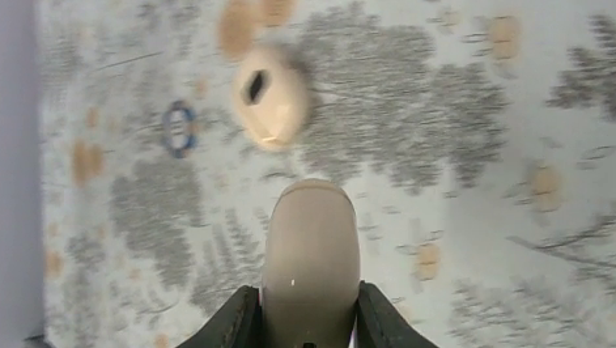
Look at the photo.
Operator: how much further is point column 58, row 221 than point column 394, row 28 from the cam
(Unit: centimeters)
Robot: About 35.0 cm
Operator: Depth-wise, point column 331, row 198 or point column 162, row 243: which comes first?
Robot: Point column 331, row 198
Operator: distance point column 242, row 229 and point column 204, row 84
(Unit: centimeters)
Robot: About 10.1 cm
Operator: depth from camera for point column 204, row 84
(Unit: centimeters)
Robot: About 37.8 cm
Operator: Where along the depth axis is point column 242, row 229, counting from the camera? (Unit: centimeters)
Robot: About 35.1 cm
